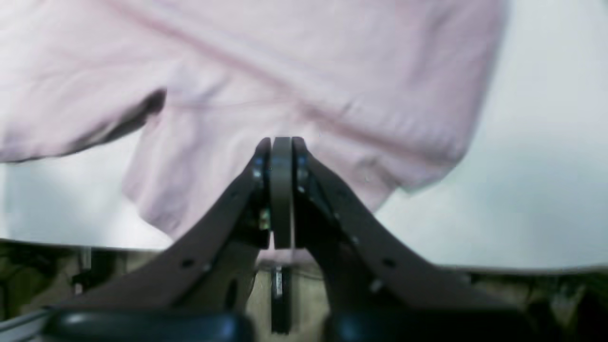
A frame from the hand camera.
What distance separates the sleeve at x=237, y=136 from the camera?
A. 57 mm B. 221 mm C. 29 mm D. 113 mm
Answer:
B
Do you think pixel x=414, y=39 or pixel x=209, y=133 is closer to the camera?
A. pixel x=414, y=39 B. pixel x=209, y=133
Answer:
A
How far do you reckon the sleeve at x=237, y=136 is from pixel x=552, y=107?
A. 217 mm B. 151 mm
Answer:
A
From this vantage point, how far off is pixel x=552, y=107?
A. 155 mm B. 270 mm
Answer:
A
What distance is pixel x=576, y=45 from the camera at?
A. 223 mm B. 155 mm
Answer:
B
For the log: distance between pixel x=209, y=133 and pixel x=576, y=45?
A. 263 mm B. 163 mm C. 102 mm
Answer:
A
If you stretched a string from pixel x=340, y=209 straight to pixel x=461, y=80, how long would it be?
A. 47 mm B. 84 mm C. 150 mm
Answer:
C
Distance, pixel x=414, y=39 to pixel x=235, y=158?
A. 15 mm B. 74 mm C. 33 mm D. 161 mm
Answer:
D
